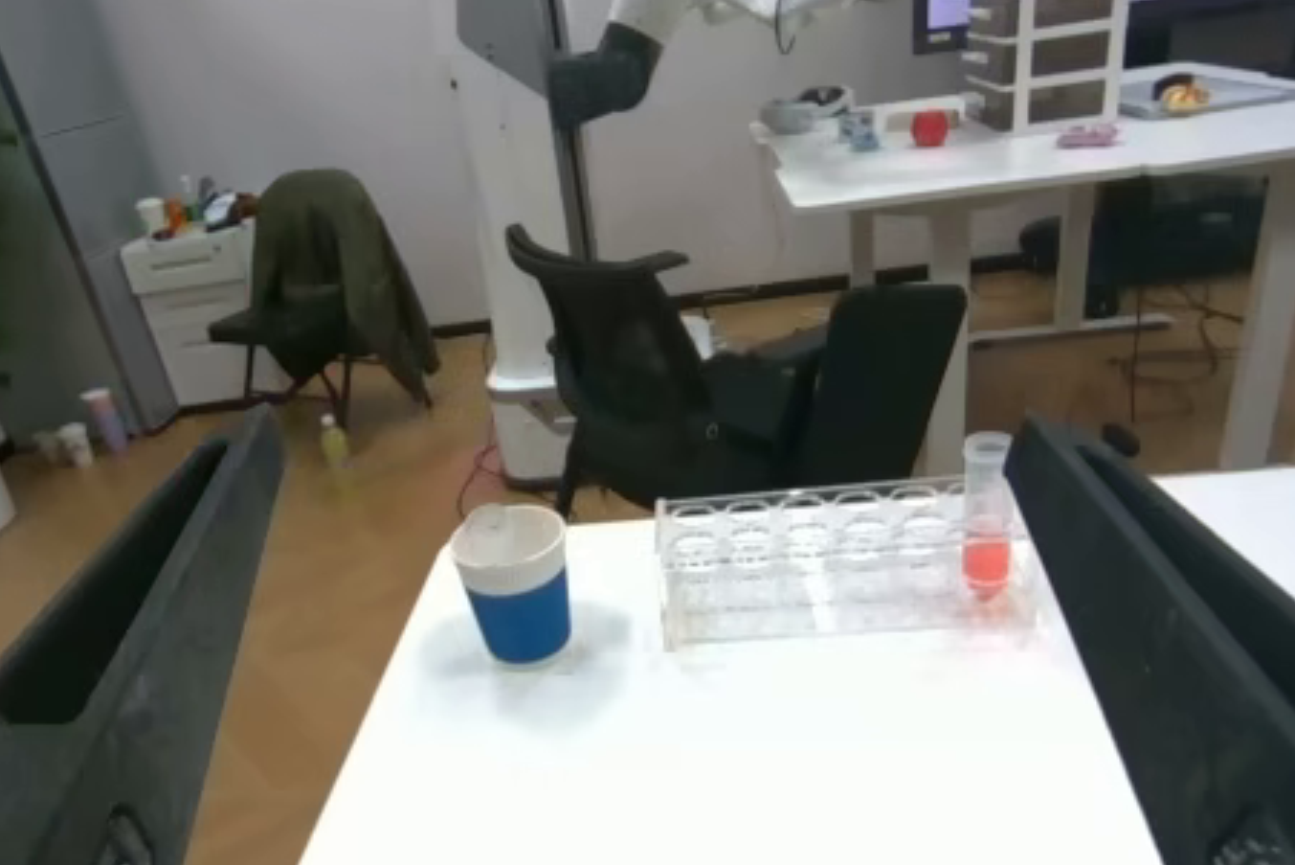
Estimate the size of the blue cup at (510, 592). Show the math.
Real size ≈ 10.6 cm
Endpoints: (506, 508), (515, 666)
Size in pixels = √((515 − 506)² + (666 − 508)²) = 158 px
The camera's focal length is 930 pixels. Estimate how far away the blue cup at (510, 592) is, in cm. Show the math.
Distance from the camera = focal length × real size ÷ size in pixels = 930 × 10.6 ÷ 158 = 62.4 cm
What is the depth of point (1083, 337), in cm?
268.6
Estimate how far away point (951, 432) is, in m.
1.905
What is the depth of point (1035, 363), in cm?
258.1
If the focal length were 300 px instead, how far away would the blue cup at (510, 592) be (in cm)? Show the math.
Distance from the camera = focal length × real size ÷ size in pixels = 300 × 10.6 ÷ 158 = 20.1 cm
